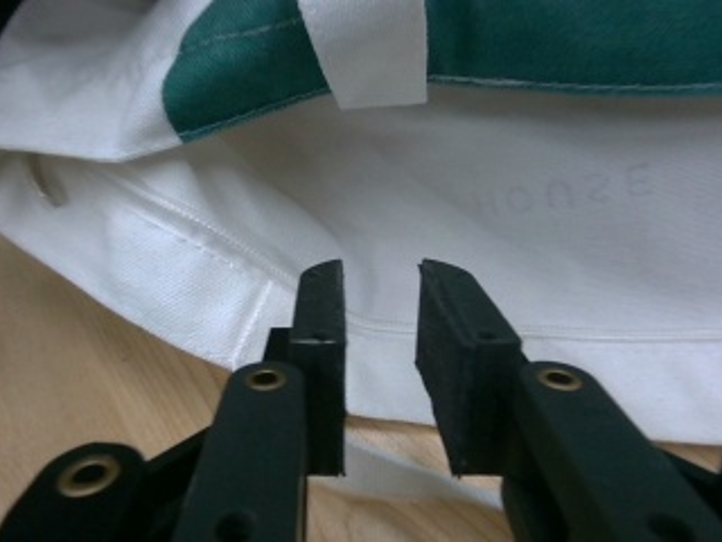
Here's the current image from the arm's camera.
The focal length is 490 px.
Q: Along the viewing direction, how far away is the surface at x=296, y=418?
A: 6.2 cm
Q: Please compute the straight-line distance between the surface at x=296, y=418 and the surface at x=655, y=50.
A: 10.4 cm
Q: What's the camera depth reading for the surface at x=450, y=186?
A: 16.3 cm
